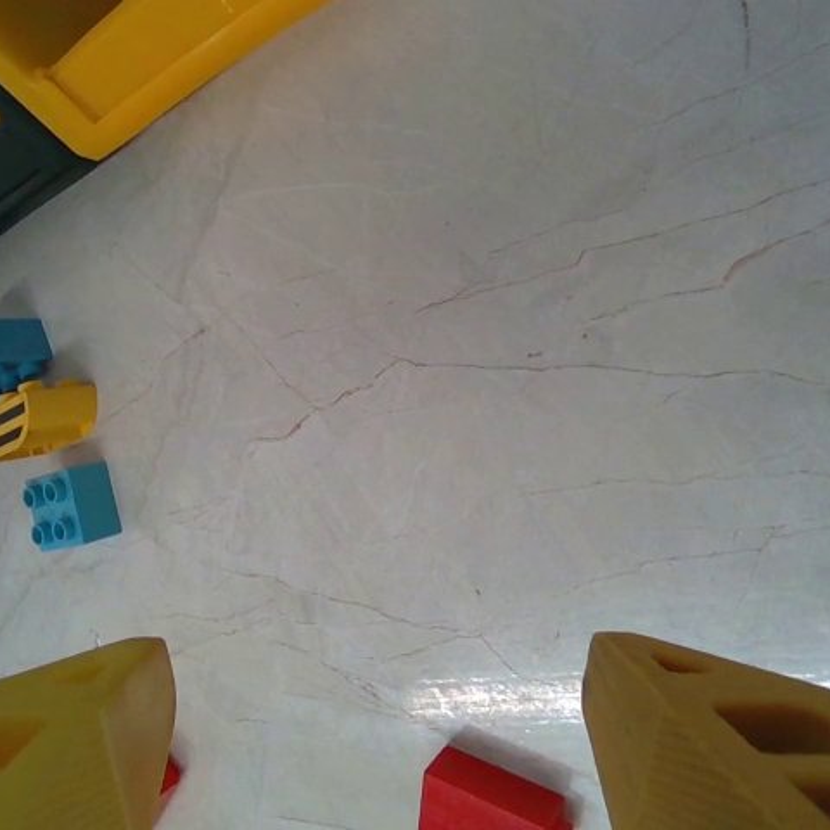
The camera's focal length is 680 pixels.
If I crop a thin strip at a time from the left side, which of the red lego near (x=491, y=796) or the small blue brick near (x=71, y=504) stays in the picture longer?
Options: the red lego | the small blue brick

the red lego

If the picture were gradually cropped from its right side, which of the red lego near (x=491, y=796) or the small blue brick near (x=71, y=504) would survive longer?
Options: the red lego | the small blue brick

the small blue brick

